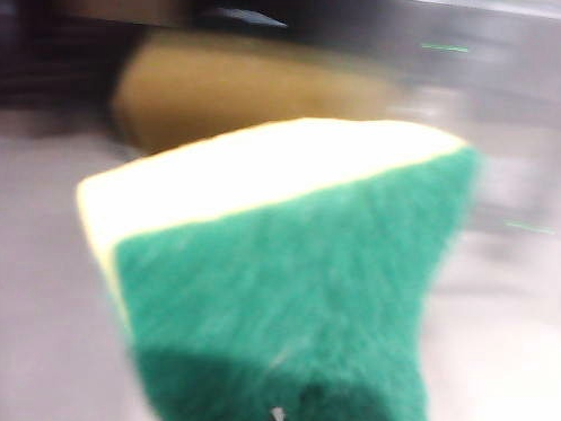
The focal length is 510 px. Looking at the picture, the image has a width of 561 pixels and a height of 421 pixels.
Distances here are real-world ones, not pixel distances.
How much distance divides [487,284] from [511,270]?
0.269 feet

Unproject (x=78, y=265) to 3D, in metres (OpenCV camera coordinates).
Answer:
(-0.329, 0.091, 0.846)

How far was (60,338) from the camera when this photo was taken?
2.367 ft

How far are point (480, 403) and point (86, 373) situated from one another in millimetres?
549

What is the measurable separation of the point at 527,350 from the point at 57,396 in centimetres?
71.0

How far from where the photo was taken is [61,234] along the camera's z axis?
906 mm

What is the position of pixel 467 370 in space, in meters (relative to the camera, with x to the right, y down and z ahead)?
(0.288, 0.246, 0.773)

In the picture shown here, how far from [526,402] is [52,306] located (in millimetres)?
712

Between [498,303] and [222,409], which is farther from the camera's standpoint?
[498,303]

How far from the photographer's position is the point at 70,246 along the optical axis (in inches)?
34.77

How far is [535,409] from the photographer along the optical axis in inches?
28.73

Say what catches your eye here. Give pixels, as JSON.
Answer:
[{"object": "sponge", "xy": [287, 306]}]

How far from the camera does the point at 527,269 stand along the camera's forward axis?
1.003 m

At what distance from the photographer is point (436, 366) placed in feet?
2.535

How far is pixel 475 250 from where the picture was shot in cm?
102.0

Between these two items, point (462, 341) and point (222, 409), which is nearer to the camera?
point (222, 409)

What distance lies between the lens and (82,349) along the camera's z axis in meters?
0.711

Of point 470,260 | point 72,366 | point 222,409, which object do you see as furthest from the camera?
point 470,260
